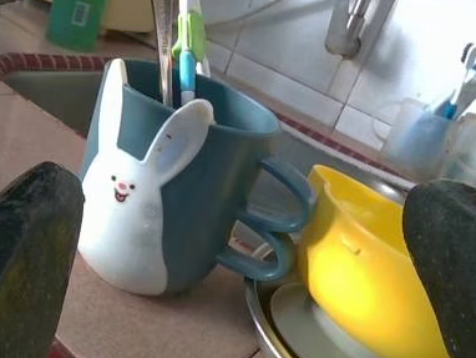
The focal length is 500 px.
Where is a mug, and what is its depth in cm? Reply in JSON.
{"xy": [168, 175], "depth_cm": 19.9}
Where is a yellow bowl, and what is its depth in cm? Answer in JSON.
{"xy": [357, 268], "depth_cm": 20.0}
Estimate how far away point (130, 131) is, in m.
0.201
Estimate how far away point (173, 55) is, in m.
0.258
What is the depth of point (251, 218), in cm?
22.1
